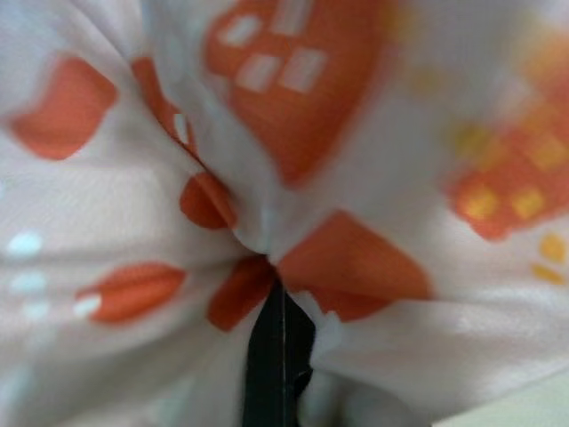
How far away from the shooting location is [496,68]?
0.057 m

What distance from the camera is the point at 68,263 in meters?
0.075

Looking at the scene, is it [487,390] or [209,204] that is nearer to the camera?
[487,390]

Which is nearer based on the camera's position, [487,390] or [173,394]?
[487,390]

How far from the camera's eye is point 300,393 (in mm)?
68

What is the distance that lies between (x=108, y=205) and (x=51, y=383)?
0.037 m

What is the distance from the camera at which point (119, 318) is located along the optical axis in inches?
2.99

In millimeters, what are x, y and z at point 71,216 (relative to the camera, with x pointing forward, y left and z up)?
(75, 45, -2)

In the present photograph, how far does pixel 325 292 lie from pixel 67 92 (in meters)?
0.072

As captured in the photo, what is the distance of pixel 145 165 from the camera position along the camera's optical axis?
8.3 centimetres

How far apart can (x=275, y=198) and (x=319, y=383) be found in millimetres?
34

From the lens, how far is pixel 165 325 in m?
0.080

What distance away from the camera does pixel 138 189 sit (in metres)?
0.081

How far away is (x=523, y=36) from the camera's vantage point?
0.056m

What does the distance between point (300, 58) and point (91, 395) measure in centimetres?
8.0

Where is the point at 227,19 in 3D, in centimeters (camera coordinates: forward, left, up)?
(6.6, 1.1, 3.5)

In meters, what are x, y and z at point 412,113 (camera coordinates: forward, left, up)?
(0.061, -0.022, 0.016)

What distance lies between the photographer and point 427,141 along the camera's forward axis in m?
0.060

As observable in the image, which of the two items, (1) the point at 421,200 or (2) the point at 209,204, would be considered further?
(2) the point at 209,204
